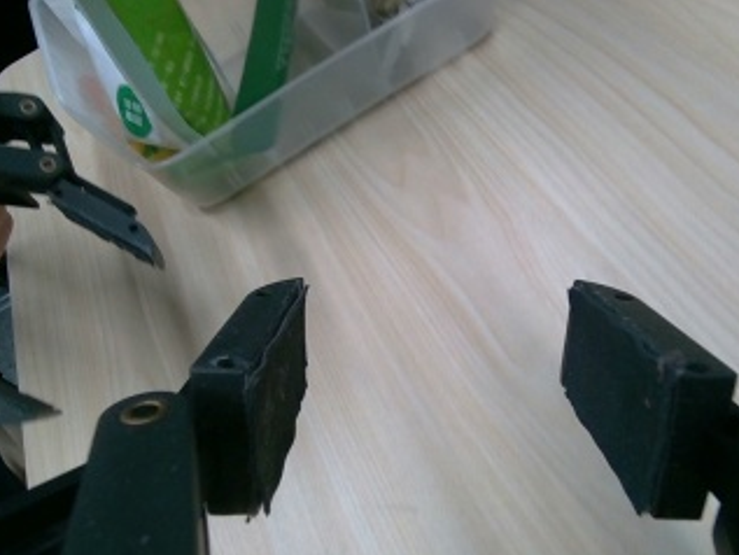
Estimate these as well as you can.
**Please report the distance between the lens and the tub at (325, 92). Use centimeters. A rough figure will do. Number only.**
27

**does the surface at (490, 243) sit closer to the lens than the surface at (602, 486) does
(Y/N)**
N

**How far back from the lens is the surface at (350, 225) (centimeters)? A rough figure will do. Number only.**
27

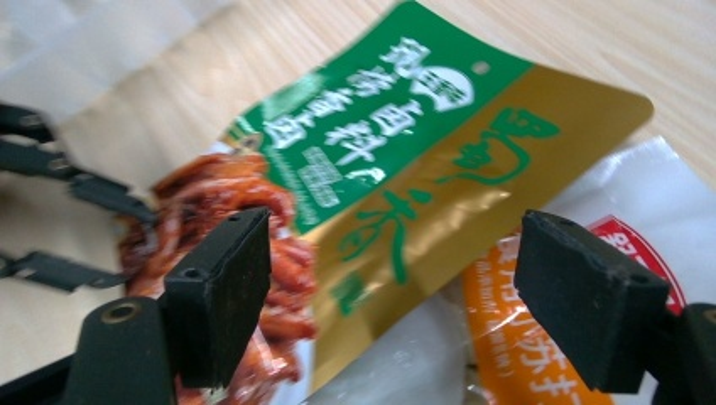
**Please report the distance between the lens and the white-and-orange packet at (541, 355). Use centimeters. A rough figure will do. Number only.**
12

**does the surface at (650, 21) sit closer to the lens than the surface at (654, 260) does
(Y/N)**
N

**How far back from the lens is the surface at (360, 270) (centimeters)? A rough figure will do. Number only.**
14

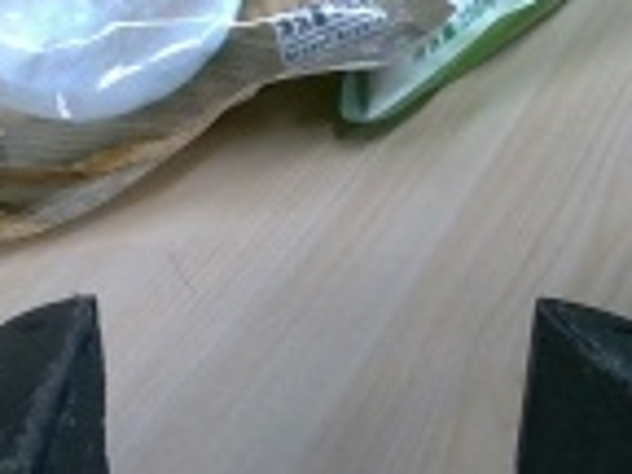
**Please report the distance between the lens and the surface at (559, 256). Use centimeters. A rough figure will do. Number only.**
26

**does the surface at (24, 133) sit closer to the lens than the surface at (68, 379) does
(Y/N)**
N

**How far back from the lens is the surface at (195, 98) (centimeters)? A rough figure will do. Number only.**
26

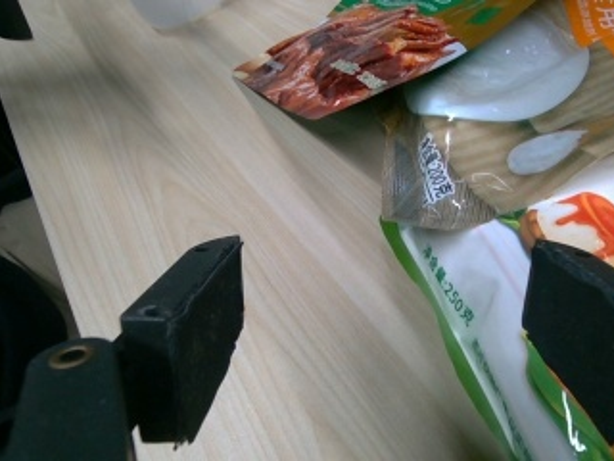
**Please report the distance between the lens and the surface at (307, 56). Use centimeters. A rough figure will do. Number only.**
24

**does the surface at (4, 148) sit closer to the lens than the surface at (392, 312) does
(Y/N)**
N

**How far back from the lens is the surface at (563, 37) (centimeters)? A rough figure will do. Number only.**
19

